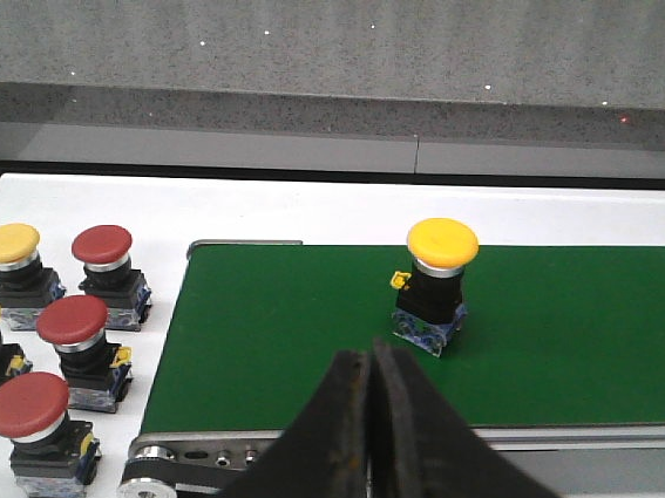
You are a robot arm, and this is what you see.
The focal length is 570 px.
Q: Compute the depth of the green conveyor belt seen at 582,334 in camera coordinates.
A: 35.5 centimeters
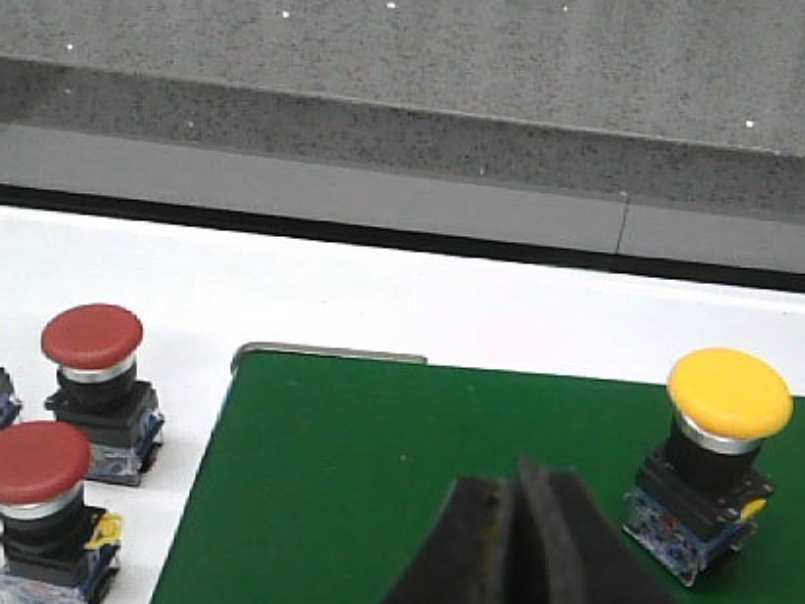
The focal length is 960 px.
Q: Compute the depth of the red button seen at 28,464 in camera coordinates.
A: 32.8 centimeters
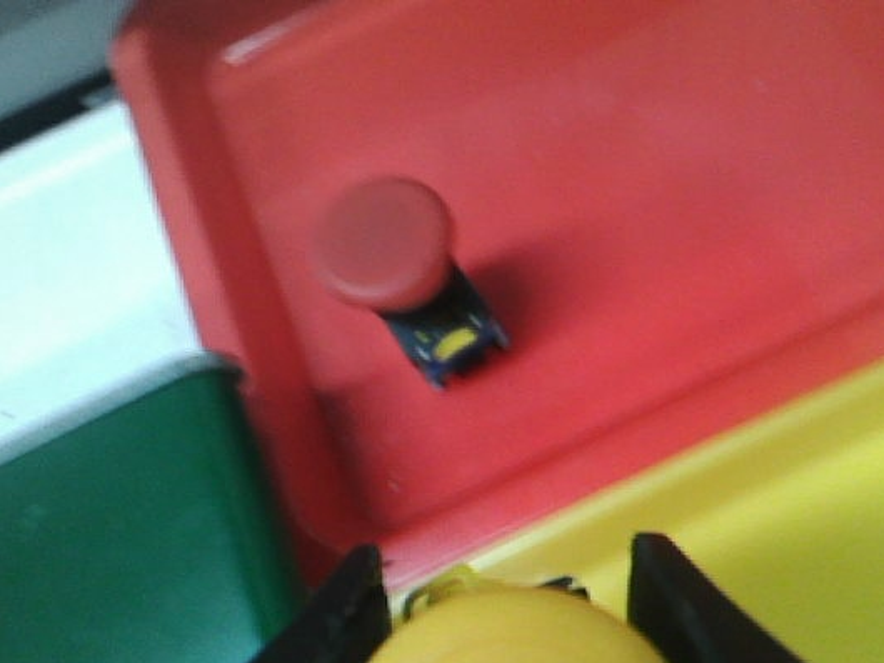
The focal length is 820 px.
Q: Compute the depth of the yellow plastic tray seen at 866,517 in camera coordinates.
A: 24.2 centimeters
